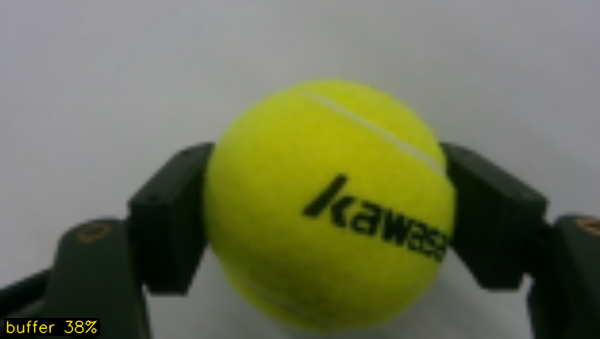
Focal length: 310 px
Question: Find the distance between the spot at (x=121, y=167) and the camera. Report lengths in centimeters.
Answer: around 13.2 centimetres

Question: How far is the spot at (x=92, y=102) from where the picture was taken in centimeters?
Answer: around 14.0 centimetres

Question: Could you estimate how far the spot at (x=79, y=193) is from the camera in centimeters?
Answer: around 13.1 centimetres

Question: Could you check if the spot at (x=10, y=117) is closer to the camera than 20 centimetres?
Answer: yes

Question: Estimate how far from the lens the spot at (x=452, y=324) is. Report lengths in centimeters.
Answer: around 11.1 centimetres

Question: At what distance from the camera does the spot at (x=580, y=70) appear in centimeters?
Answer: around 13.0 centimetres

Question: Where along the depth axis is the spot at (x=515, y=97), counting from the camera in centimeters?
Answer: around 12.9 centimetres

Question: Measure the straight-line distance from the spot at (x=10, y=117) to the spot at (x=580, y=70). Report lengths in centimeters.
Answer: around 25.0 centimetres

